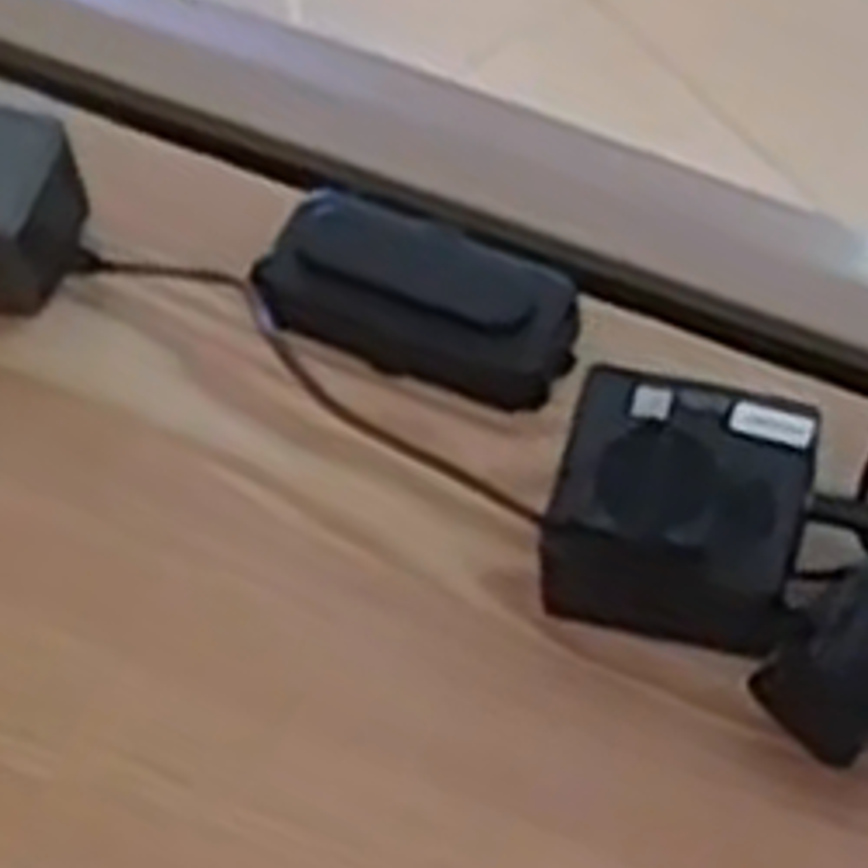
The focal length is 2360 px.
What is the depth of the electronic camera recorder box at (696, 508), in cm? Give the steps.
Opposite edges: (702, 381), (649, 637)
Real size ≈ 8.1 cm
Size in the image = √((702 − 649)² + (637 − 381)²) = 261 px
Distance = focal length × real size ÷ size in the image = 2360 × 8.1 ÷ 261 = 73.2 cm
